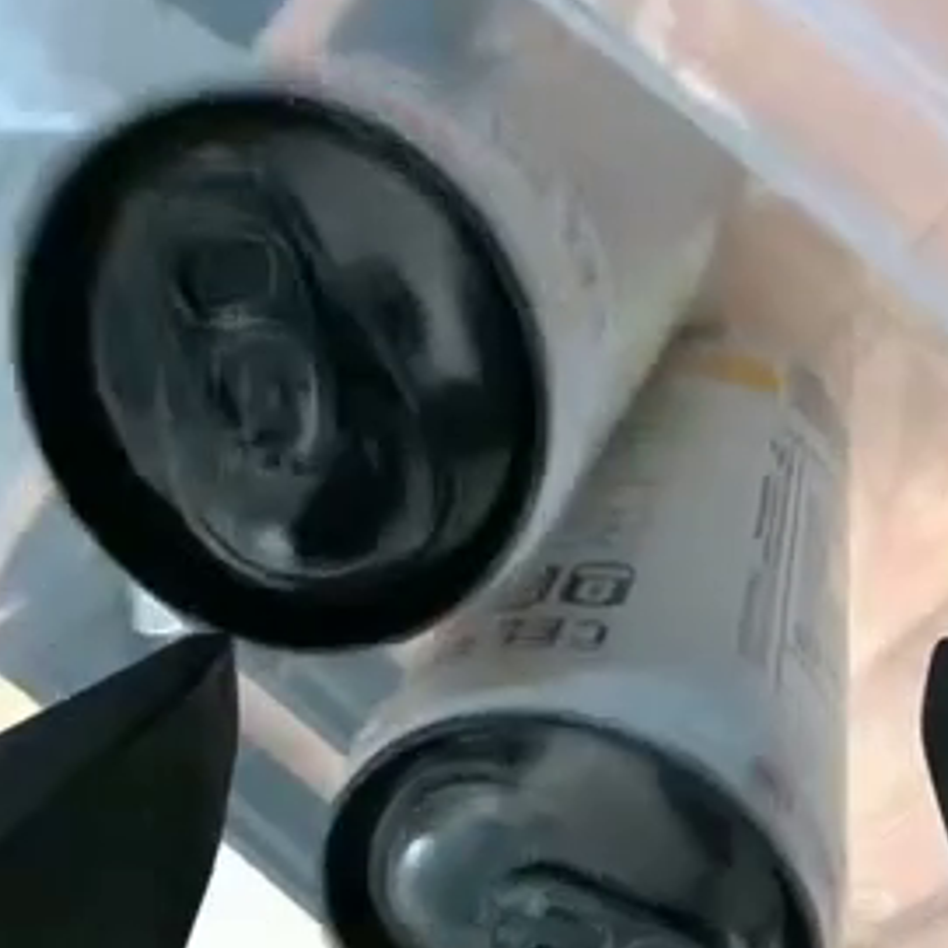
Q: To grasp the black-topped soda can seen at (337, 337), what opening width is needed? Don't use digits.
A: six centimetres
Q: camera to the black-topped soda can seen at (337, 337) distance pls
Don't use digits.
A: eleven centimetres
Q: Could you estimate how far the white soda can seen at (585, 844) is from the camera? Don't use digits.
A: twelve centimetres
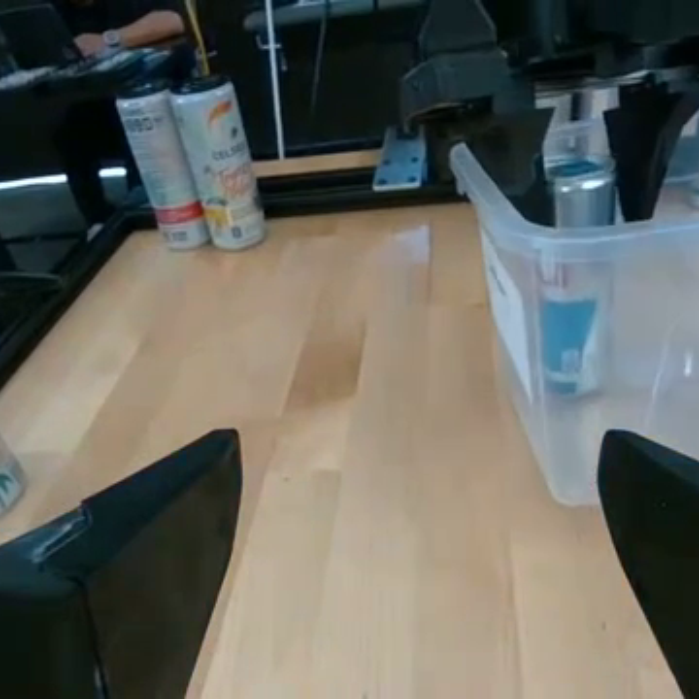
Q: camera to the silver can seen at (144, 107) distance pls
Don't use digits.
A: fifty-six centimetres
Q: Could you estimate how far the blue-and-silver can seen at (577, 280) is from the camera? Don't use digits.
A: twenty-three centimetres
